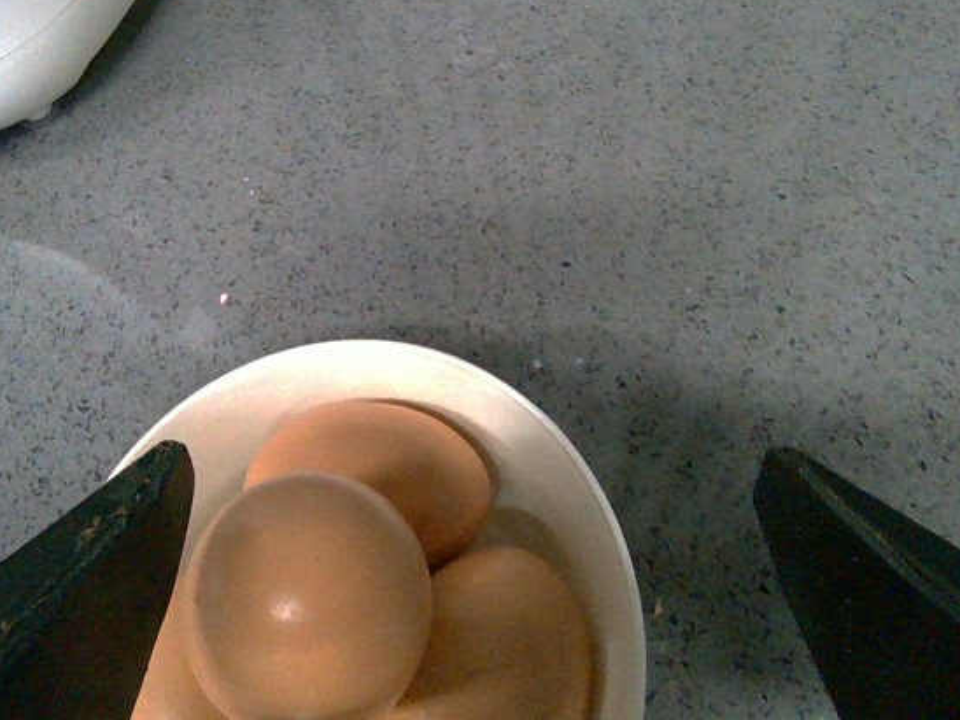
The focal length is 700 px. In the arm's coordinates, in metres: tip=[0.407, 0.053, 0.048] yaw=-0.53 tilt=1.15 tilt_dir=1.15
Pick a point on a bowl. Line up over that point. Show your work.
Bowl: at (552, 510)
Going straight down, the gripper lands at: (500, 561)
Gap right in the image ≈ 0.011 m
Gap up in the image ≈ 0.010 m
Image right, in the arm's axes = (cos(yaw), sin(yaw)) = (cos(-0.53), sin(-0.53)) = (0.863, -0.506)
Image up, in the arm's axes = (-sin(yaw), cos(yaw)) = (0.506, 0.863)
Move = gap right × image right + gap up × image up = 0.011 × (0.863, -0.506) + 0.010 × (0.506, 0.863) = (0.015, 0.003) m
Target = tip + move = (0.407, 0.053) + (0.015, 0.003) = (0.422, 0.056) m
Distance to move = √(0.015² + 0.003²) = 0.015 m
Lined up already (within 0.02 m)? 0.015 < 0.02, so yes
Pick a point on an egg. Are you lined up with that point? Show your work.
Egg: at (393, 447)
Going straight down, the gripper lands at: (500, 561)
Gap right in the image ≈ -0.021 m
Gap up in the image ≈ 0.024 m
Image right, in the arm's axes = (cos(yaw), sin(yaw)) = (cos(-0.53), sin(-0.53)) = (0.863, -0.506)
Image up, in the arm's axes = (-sin(yaw), cos(yaw)) = (0.506, 0.863)
Move = gap right × image right + gap up × image up = -0.021 × (0.863, -0.506) + 0.024 × (0.506, 0.863) = (-0.006, 0.031) m
Target = tip + move = (0.407, 0.053) + (-0.006, 0.031) = (0.401, 0.084) m
Distance to move = √((-0.006)² + 0.031²) = 0.032 m
Lined up (within 0.02 m)? 0.032 ≥ 0.02, so no
